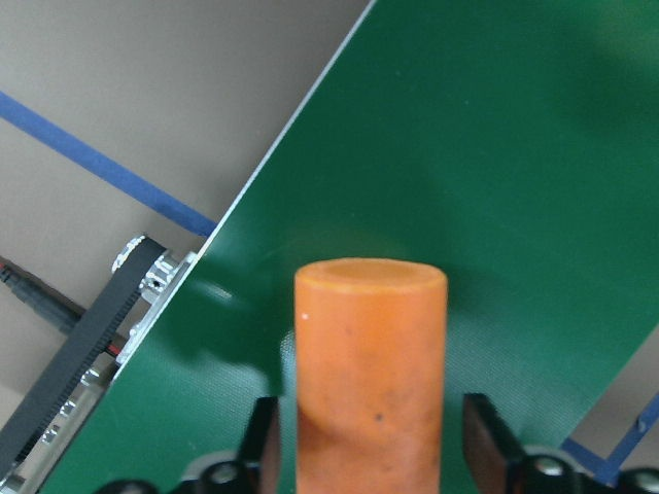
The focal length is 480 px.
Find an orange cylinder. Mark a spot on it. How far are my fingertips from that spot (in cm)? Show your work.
Where the fingertips would meet: at (369, 420), depth ≈ 16.0 cm
Orange cylinder: at (369, 314), depth ≈ 12.8 cm
Forward = object depth − fingertip depth = 12.8 − 16.0 = -3.2 cm
Right of the fingertips ≈ -0.3 cm
Down from the fingertips ≈ -4.0 cm
Distance = √(forward² + right² + down²) = √((-3.2)² + (-0.3)² + (-4.0)²) = 5.1 cm
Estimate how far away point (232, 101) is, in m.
0.222
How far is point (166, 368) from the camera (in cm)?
16.7
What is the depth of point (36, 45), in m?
0.213
